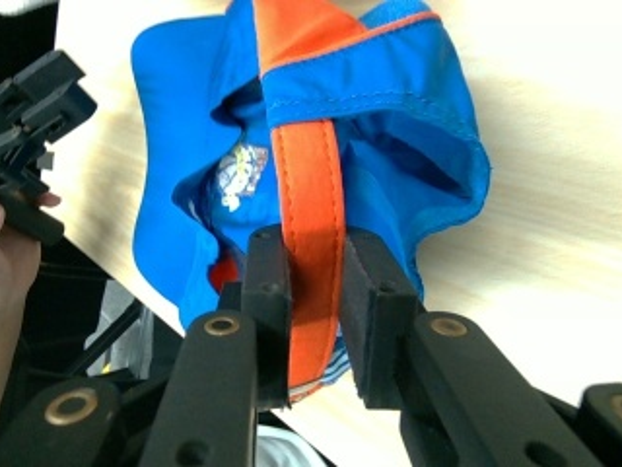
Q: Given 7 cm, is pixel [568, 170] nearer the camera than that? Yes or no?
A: no
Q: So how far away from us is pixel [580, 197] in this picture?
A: 14.8 cm
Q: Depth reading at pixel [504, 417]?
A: 5.4 cm
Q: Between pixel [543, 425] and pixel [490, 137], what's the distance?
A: 13.2 cm
